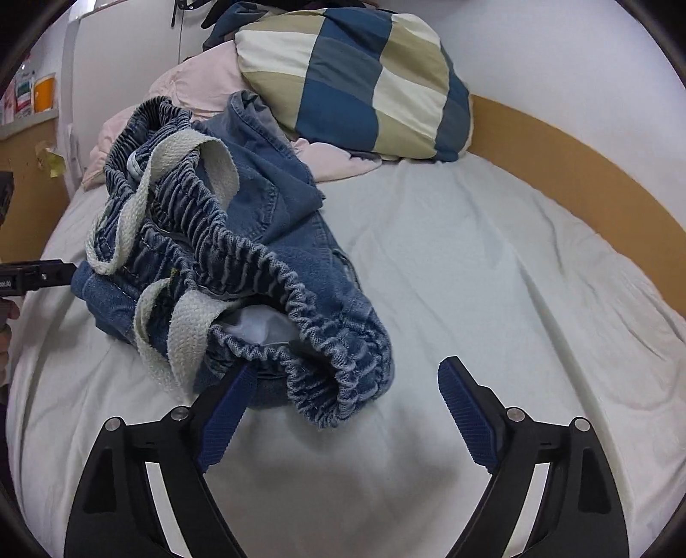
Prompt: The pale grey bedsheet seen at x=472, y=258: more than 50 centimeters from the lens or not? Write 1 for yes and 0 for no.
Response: 0

